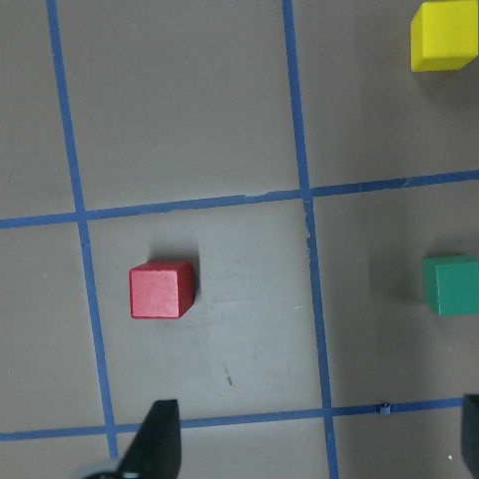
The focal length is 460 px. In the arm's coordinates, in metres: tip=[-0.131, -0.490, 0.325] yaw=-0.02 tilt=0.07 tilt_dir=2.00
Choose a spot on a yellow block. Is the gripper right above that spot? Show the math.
Yellow block: pixel (443, 25)
Where the gripper would land: (305, 280)
Gap right in the image ≈ 0.125 m
Gap up in the image ≈ 0.232 m
Image right, in the arm's axes = (cos(yaw), sin(yaw)) = (cos(-0.02), sin(-0.02)) = (1.000, -0.020)
Image up, in the arm's axes = (-sin(yaw), cos(yaw)) = (0.020, 1.000)
Move = gap right × image right + gap up × image up = 0.125 × (1.000, -0.020) + 0.232 × (0.020, 1.000) = (0.130, 0.230) m
New position = tip + move = (-0.131, -0.490) + (0.130, 0.230) = (-0.001, -0.260) m
Length of the move = √(0.130² + 0.230²) = 0.264 m
Lined up (within 0.02 m)? 0.264 ≥ 0.02, so no
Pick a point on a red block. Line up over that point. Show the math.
Red block: pixel (162, 284)
Where the gripper would land: (305, 280)
Gap right in the image ≈ -0.137 m
Gap up in the image ≈ 0.005 m
Image right, in the arm's axes = (cos(yaw), sin(yaw)) = (cos(-0.02), sin(-0.02)) = (1.000, -0.020)
Image up, in the arm's axes = (-sin(yaw), cos(yaw)) = (0.020, 1.000)
Move = gap right × image right + gap up × image up = -0.137 × (1.000, -0.020) + 0.005 × (0.020, 1.000) = (-0.137, 0.008) m
New position = tip + move = (-0.131, -0.490) + (-0.137, 0.008) = (-0.268, -0.482) m
Length of the move = √((-0.137)² + 0.008²) = 0.137 m
Lined up already (within 0.02 m)? 0.137 ≥ 0.02, so no
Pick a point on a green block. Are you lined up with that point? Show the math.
Green block: pixel (456, 279)
Where the gripper would land: (305, 280)
Gap right in the image ≈ 0.139 m
Gap up in the image ≈ 0.005 m
Image right, in the arm's axes = (cos(yaw), sin(yaw)) = (cos(-0.02), sin(-0.02)) = (1.000, -0.020)
Image up, in the arm's axes = (-sin(yaw), cos(yaw)) = (0.020, 1.000)
Move = gap right × image right + gap up × image up = 0.139 × (1.000, -0.020) + 0.005 × (0.020, 1.000) = (0.139, 0.002) m
New position = tip + move = (-0.131, -0.490) + (0.139, 0.002) = (0.008, -0.488) m
Length of the move = √(0.139² + 0.002²) = 0.139 m
Lined up (within 0.02 m)? 0.139 ≥ 0.02, so no
